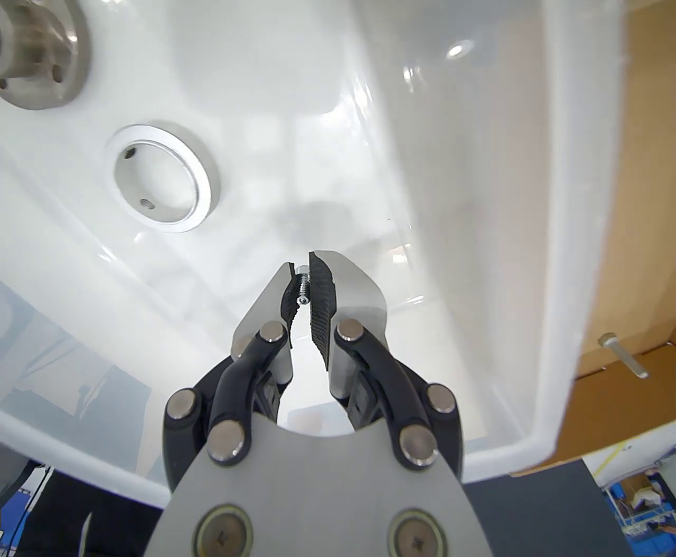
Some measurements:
Query: camera to the small screw near column 302, row 288 distance pls
Use a full sentence.
Result: Looking through the camera, the small screw near column 302, row 288 is about 12.4 cm away.
Query: In terms of distance to the camera, which is greater: pixel column 95, row 290 or pixel column 446, row 76? Use a full sentence.
Result: Of the two, pixel column 95, row 290 and pixel column 446, row 76, the farther is pixel column 95, row 290.
Query: Give me the depth of pixel column 108, row 28. Use a full sentence.
Result: The camera sees pixel column 108, row 28 at a depth of 8.8 cm.
Query: What is the distance between the camera and pixel column 273, row 290? Use a full sentence.
Result: The camera sees pixel column 273, row 290 at a depth of 10.9 cm.
Query: If I drew a straight line from the small screw near column 302, row 288 to pixel column 112, row 148, how long would it be? Use a full sentence.
Result: The real-world distance between the small screw near column 302, row 288 and pixel column 112, row 148 is approximately 10.4 cm.
Query: Estimate the real-world distance between pixel column 273, row 290 and pixel column 108, row 28. Use a full sentence.
Result: Measured point to point, pixel column 273, row 290 and pixel column 108, row 28 are 12.2 cm apart.
Query: Pixel column 217, row 169 is how far from the camera? Use a full sentence.
Result: From the lens, pixel column 217, row 169 is about 12.2 cm away.
Query: Checking: how far is pixel column 259, row 47 from my camera right now? Use a full sentence.
Result: The camera sees pixel column 259, row 47 at a depth of 9.3 cm.
